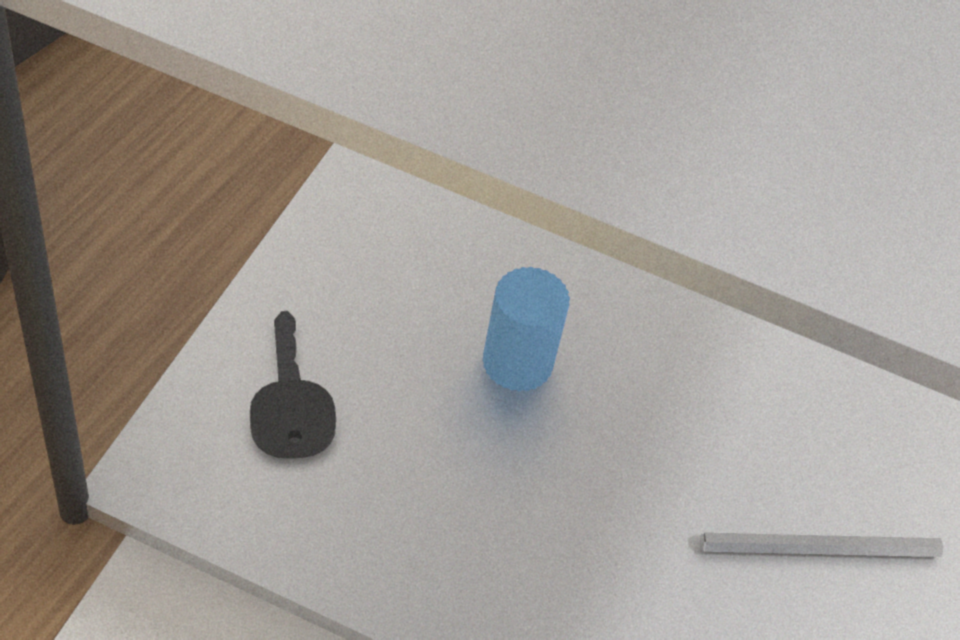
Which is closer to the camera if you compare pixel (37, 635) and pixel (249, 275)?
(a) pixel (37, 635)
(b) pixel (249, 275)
a
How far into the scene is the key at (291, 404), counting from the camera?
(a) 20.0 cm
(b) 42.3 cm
b
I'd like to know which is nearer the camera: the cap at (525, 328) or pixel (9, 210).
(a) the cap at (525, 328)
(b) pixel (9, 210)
b
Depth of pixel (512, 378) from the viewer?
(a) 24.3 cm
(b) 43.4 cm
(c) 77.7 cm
b
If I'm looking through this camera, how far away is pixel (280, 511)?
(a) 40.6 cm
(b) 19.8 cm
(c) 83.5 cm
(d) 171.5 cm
a
